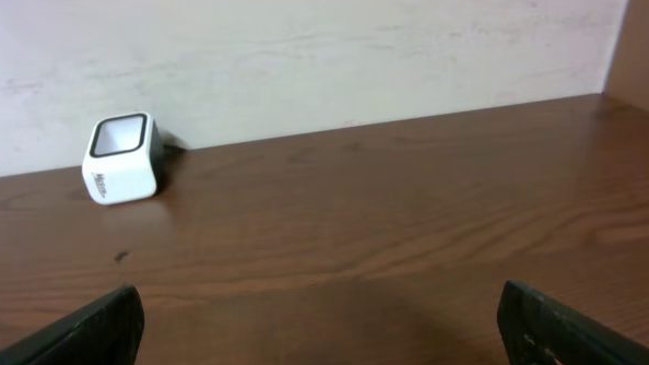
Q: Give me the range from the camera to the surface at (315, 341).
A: 268 mm
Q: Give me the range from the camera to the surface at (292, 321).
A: 286 mm
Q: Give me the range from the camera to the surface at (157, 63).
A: 527 mm
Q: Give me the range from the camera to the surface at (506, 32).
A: 557 mm
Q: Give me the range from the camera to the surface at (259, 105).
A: 575 mm
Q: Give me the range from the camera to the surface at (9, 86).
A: 522 mm
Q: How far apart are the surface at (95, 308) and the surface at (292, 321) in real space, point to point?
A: 227 mm
